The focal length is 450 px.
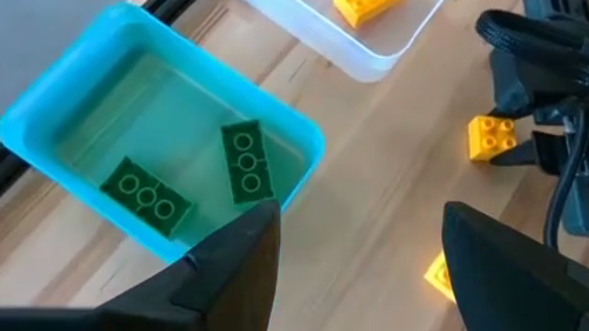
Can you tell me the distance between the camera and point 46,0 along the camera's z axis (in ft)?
4.424

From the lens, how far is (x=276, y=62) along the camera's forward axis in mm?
384

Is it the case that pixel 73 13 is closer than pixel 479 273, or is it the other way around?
pixel 479 273

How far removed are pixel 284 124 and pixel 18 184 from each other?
0.687 ft

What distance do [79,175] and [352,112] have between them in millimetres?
222

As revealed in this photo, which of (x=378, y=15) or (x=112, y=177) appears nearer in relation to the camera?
(x=112, y=177)

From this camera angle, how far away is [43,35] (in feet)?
4.331

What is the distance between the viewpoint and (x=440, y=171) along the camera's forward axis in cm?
36.3

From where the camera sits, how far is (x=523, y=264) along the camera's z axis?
2.81 inches

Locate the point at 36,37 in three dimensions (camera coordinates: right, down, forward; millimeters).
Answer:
(-738, -368, 1318)

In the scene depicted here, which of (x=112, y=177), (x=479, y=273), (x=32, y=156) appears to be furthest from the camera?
(x=112, y=177)

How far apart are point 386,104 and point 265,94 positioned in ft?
0.392

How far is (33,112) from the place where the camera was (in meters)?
0.318

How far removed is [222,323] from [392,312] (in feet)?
0.978

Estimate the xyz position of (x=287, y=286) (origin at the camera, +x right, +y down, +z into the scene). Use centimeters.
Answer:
(-0.4, 9.0, 34.1)

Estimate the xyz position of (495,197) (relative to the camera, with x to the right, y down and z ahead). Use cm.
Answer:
(16.7, 2.7, 35.9)

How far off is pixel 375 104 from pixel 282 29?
0.348 feet

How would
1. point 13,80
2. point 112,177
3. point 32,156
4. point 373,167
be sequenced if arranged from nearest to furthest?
point 32,156, point 112,177, point 373,167, point 13,80

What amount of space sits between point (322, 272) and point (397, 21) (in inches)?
9.05

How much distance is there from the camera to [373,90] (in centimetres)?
38.0

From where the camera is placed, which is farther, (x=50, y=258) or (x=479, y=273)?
(x=50, y=258)

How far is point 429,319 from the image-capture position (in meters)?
0.336

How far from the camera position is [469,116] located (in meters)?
0.375
